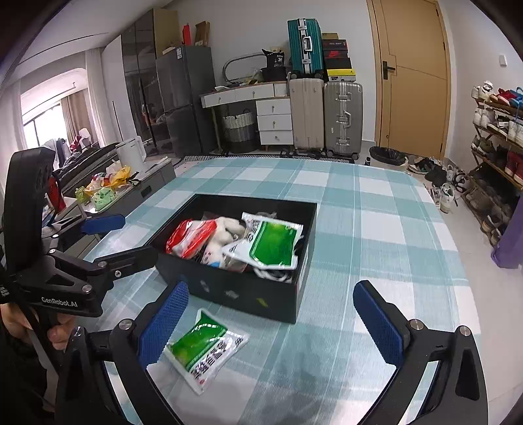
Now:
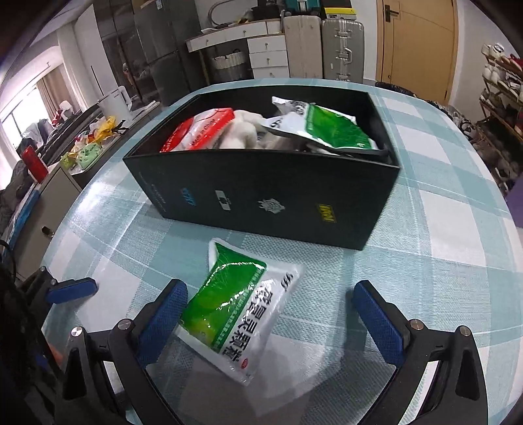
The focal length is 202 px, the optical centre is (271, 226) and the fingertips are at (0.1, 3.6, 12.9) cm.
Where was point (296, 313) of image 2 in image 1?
[243, 358]
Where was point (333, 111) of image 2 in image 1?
[285, 223]
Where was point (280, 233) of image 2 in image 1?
[240, 309]
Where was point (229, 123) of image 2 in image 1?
[212, 232]
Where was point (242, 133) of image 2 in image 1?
[220, 240]
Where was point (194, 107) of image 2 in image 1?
[192, 206]
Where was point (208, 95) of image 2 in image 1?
[203, 196]
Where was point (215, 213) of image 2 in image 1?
[201, 291]
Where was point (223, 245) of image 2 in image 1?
[205, 312]
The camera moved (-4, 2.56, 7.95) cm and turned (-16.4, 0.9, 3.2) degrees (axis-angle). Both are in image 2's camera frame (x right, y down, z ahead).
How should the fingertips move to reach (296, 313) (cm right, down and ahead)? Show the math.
In image 1: (243, 358)
Lens distortion: too large to triangulate
Depth ≈ 11.4 cm
Right of the camera ≈ 1.5 cm
Down from the camera ≈ 5.3 cm
Offset = (right, down, depth) - fingertips = (1.5, 5.3, 11.4) - (0.1, 3.6, 12.9) = (1.4, 1.7, -1.5) cm
If I closed now, would that point be between the fingertips? maybe
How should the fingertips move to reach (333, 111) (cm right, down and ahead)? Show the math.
In image 1: (285, 223)
Lens distortion: too large to triangulate
Depth ≈ 13.7 cm
Right of the camera ≈ 5.0 cm
Down from the camera ≈ -9.2 cm
Offset = (right, down, depth) - fingertips = (5.0, -9.2, 13.7) - (0.1, 3.6, 12.9) = (4.9, -12.8, 0.8) cm
If I closed now, would that point be between the fingertips? no
